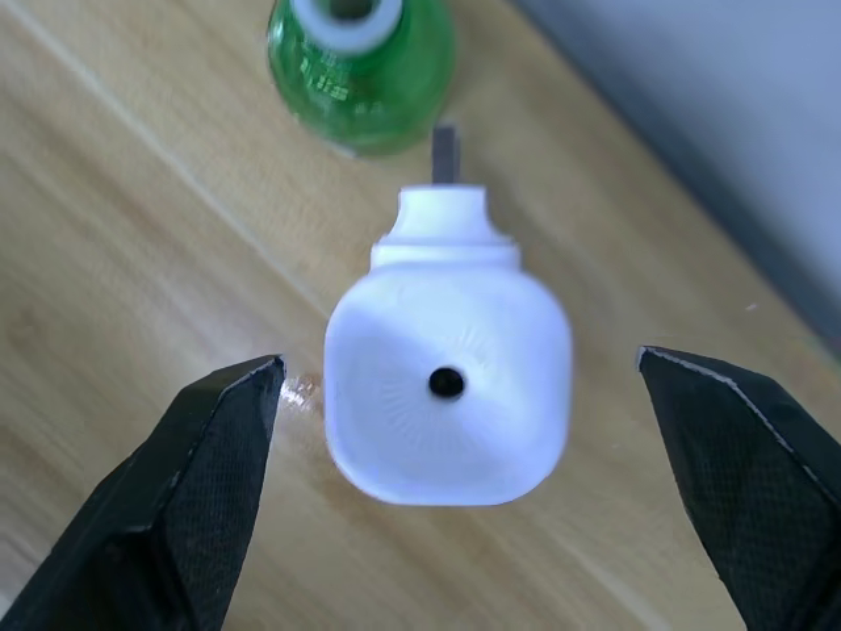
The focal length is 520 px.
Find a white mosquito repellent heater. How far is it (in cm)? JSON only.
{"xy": [448, 395], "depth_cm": 10.4}
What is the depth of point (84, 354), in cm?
15.9
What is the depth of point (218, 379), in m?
0.085
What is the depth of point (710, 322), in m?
0.159
